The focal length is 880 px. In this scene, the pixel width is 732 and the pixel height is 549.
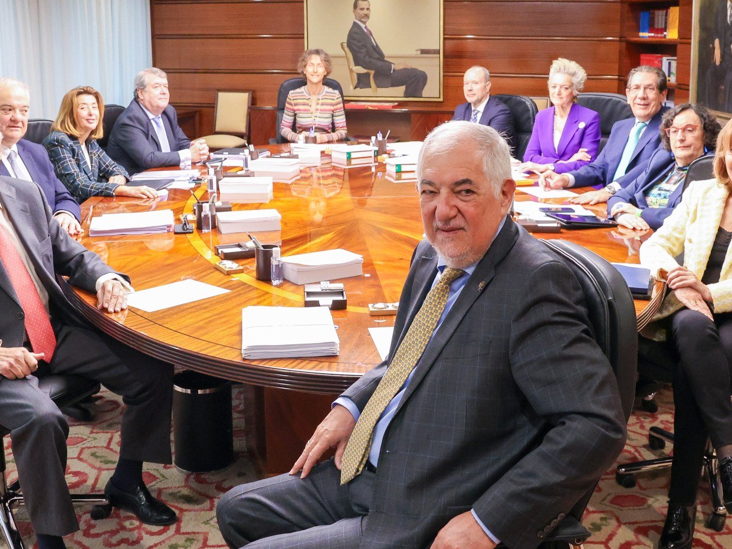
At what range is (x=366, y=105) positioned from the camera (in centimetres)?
880

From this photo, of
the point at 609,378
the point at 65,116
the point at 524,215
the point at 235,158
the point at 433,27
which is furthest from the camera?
the point at 433,27

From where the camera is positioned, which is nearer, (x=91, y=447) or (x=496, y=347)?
(x=496, y=347)

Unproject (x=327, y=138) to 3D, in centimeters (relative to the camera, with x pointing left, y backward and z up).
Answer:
(28, -640, 99)

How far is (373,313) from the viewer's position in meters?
2.43

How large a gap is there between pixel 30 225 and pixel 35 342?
0.39m

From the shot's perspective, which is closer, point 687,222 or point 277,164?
point 687,222

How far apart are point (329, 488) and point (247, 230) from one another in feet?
5.71

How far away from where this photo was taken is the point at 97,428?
356 centimetres

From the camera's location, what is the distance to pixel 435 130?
5.64 ft

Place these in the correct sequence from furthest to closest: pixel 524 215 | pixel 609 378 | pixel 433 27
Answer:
pixel 433 27 > pixel 524 215 > pixel 609 378

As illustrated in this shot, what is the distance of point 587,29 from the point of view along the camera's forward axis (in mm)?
8778

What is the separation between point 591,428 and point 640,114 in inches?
126

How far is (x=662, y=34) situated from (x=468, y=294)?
7434 millimetres

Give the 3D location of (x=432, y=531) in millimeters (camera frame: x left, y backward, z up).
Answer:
(-120, -1585, -465)

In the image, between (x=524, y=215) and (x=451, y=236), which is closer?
(x=451, y=236)

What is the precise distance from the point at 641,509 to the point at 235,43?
7.42 m

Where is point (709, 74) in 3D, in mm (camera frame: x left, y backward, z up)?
(-2623, -6732, 1532)

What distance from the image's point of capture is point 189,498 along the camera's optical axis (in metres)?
2.96

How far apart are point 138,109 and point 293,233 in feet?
7.93

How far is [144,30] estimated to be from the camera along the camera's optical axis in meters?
9.03

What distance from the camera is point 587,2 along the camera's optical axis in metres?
8.72

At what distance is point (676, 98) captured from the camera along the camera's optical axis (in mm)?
7626
